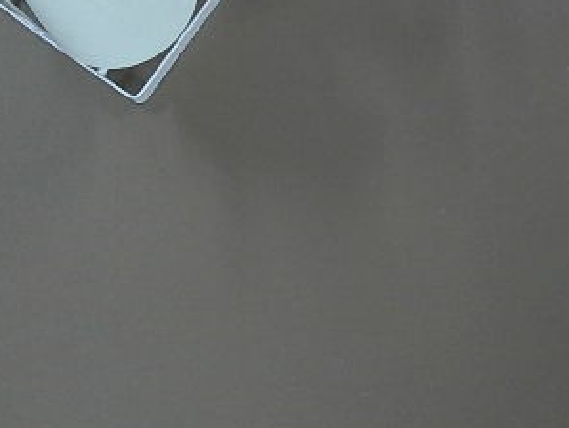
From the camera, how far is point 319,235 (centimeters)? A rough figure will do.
48 centimeters.
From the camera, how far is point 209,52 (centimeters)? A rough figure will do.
49 centimeters.
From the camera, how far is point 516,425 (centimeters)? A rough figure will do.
47 centimeters.
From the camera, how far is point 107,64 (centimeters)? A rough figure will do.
41 centimeters.
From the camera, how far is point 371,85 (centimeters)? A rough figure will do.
48 centimeters.
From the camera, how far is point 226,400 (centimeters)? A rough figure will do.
48 centimeters.
